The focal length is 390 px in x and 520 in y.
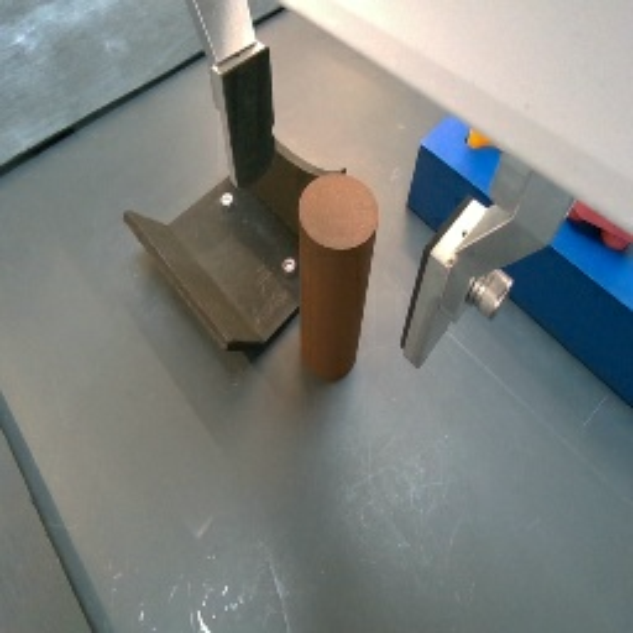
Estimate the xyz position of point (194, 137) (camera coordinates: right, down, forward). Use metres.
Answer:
(-0.112, -0.130, 0.372)

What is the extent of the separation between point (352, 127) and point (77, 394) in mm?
294

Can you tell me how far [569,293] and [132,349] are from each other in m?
0.30

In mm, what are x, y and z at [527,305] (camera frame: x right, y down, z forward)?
(161, -6, 282)

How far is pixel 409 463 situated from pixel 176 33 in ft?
1.33

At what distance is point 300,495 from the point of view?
0.754ft

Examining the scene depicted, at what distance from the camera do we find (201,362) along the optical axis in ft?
0.88

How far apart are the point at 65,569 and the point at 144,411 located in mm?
76

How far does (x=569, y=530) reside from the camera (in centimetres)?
22.2

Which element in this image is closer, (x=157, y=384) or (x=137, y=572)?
(x=137, y=572)

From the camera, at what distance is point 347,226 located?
0.610 feet

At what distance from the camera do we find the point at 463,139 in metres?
0.29

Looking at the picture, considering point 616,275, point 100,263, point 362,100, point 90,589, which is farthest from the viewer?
point 362,100

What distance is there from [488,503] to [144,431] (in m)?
0.21

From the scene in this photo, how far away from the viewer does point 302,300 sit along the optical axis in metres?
0.22

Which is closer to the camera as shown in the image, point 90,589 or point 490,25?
point 490,25

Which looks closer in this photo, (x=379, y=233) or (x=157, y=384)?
(x=157, y=384)

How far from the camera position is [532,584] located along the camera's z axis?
21.0 centimetres

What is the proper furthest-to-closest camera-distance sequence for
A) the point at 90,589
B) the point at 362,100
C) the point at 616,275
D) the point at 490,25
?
the point at 362,100, the point at 616,275, the point at 90,589, the point at 490,25

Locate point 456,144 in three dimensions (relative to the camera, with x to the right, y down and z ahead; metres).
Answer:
(0.112, -0.098, 0.292)

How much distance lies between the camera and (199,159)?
0.36 metres

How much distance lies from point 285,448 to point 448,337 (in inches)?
5.14

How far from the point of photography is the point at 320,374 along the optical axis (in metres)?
0.26
